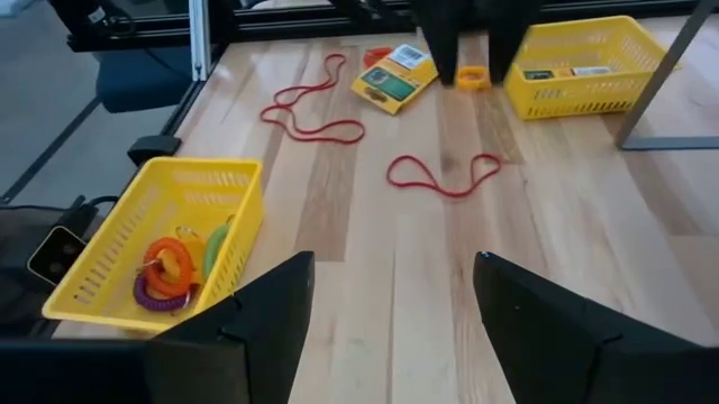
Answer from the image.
| depth at the point at (34,125) | 200.7 cm |
| 3D distance between the point at (547,125) and the point at (335,65) | 28.9 cm |
| depth at the point at (547,125) | 39.4 cm |
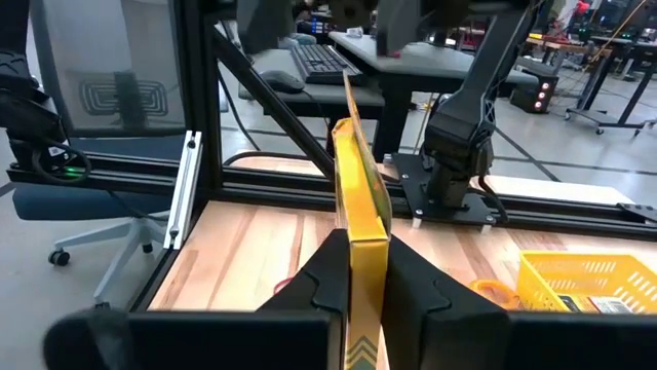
| depth at the point at (616,53) | 397.9 cm |
| 3D distance between the point at (24,274) and the point at (88,196) | 69.2 cm |
| depth at the point at (88,196) | 99.0 cm |
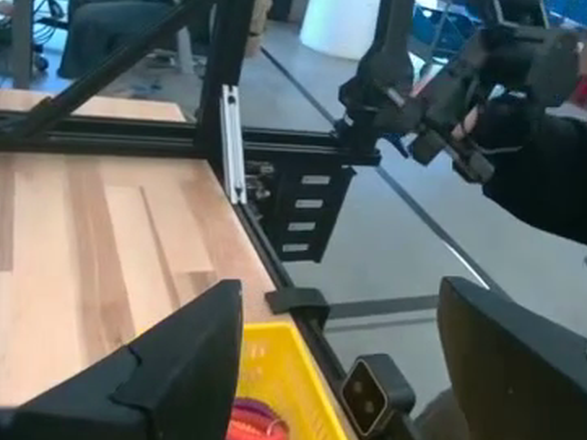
| depth at the point at (267,258) | 56.3 cm |
| 3D distance between the point at (217,103) and the point at (384,192) | 218.7 cm |
| depth at the point at (384,192) | 278.0 cm |
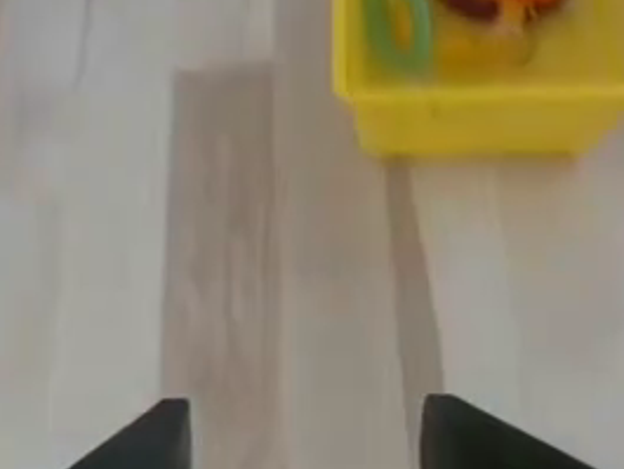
| depth at the point at (335,331) | 28.7 cm |
| 3D distance between the point at (335,331) and the point at (592,159) | 12.6 cm |
| depth at the point at (217,185) | 31.7 cm |
